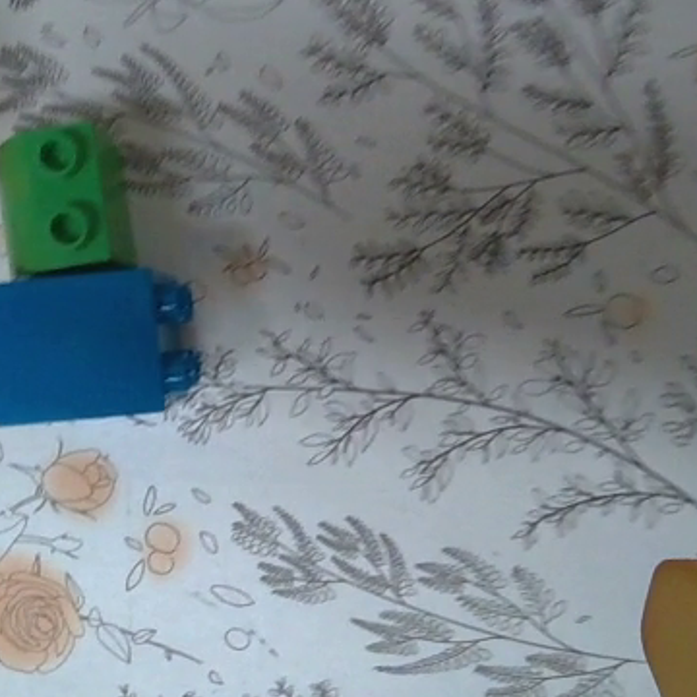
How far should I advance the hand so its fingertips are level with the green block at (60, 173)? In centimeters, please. 9.2 centimeters
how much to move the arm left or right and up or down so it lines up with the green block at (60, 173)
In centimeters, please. 4.4 centimeters left and 3.1 centimeters up
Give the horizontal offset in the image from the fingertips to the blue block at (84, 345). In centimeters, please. 3.9 centimeters left
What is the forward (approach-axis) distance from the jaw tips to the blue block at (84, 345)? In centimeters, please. 7.6 centimeters
